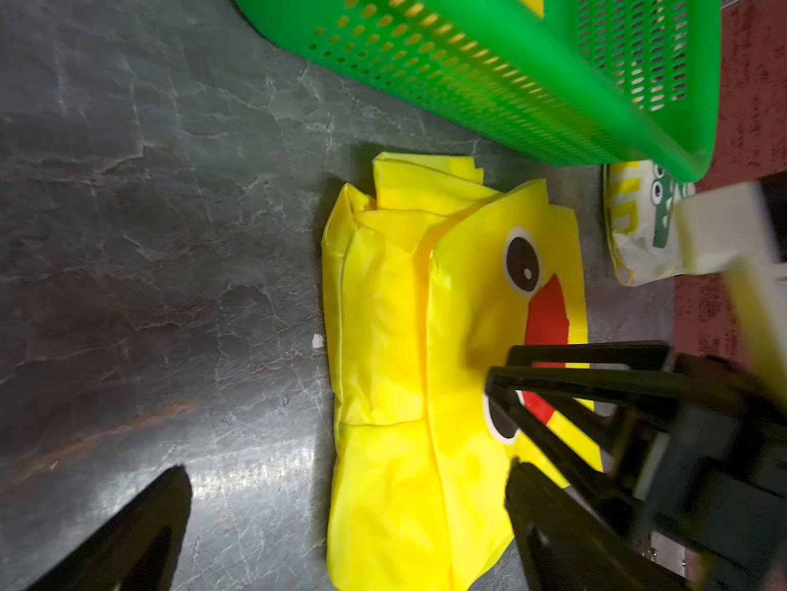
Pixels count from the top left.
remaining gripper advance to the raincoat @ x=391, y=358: 7.8 cm
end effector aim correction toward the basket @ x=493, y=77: 6.4 cm right, then 10.2 cm up
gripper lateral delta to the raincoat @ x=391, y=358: 2.2 cm right
